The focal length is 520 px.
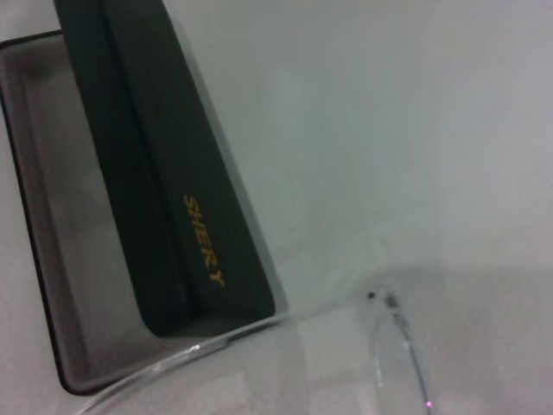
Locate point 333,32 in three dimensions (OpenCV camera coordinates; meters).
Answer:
(0.028, -0.096, 0.287)

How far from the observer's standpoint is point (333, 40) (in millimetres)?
284

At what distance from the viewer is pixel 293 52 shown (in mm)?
277

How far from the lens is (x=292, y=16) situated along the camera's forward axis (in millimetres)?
289

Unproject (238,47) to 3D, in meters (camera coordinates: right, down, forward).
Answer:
(-0.023, -0.085, 0.277)

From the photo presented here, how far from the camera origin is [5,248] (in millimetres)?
227

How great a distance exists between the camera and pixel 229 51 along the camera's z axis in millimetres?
275

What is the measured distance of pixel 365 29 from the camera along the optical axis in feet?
0.945

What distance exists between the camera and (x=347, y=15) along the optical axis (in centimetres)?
29.2

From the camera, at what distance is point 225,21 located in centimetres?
28.3

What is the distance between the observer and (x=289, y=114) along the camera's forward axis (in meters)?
0.264

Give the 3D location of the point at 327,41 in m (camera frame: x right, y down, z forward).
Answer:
(0.024, -0.090, 0.283)
